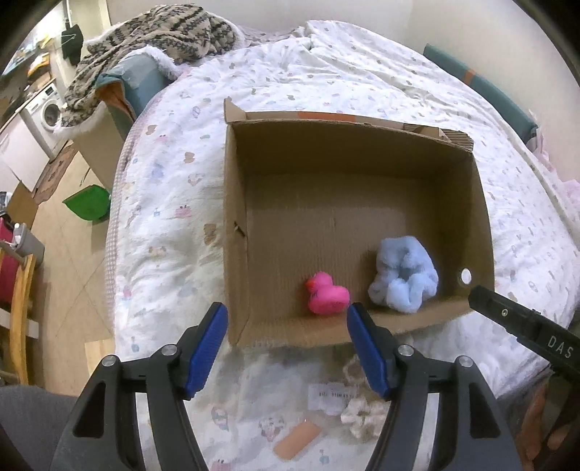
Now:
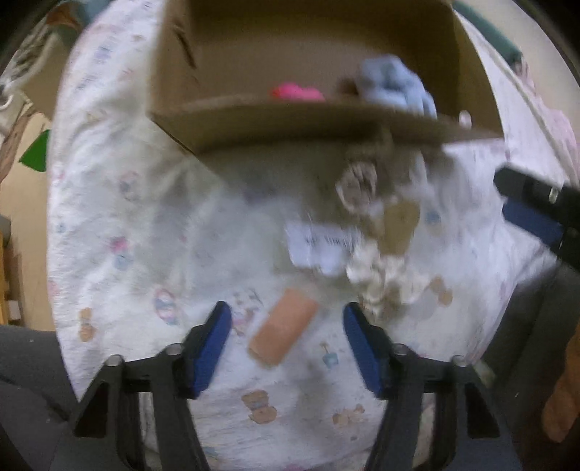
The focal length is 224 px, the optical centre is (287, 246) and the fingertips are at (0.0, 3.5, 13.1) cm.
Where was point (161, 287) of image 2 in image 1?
[218, 406]
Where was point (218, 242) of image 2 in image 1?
[261, 390]
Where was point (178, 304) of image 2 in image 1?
[230, 419]
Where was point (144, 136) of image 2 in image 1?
[205, 293]
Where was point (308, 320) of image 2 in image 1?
[313, 436]
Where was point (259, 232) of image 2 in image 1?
[289, 385]
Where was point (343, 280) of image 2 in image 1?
[340, 416]
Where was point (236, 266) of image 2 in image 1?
[271, 403]
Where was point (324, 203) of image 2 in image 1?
[336, 369]
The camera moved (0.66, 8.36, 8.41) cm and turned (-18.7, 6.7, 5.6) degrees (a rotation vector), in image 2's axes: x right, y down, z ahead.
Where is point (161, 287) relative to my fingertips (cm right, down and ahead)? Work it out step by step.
Same point in image 1: (218, 406)
Lens distortion: large, but it mostly cancels out here
With the camera's turn undone = (218, 406) rotated by (18.7, -6.7, -5.6) degrees = (213, 323)
Shift in x = 213 - 161 = 52 px
Pixels from centre = 213 - 287 = -74 px
Depth = (focal length * move right - pixels from centre * move ahead) / shift = (224 * 0.66 - (-74) * 8.41) / 52 = (147.84 - (-622.34)) / 52 = 770.18 / 52 = 14.8 cm
Right of the camera ~ -9.5 cm
Down from the camera ~ 3.1 cm
Offset = (right, down, depth) - fingertips = (-9.5, 3.1, 14.8) - (0.0, 3.5, 13.1) = (-9.5, -0.4, 1.7) cm
Between the fingers? no
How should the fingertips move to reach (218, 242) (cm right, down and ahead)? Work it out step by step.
Same point in image 1: (261, 390)
Lens distortion: too large to triangulate
Depth by eye ~ 14.5 cm
Right of the camera = (x - centre x) * depth / focal length = (218 - 287) * 14.5 / 224 = -4.5 cm
Down from the camera = (y - centre y) * depth / focal length = (242 - 246) * 14.5 / 224 = -0.3 cm
Offset = (right, down, depth) - fingertips = (-4.5, -0.3, 14.5) - (0.0, 3.5, 13.1) = (-4.5, -3.8, 1.4) cm
Between the fingers? no
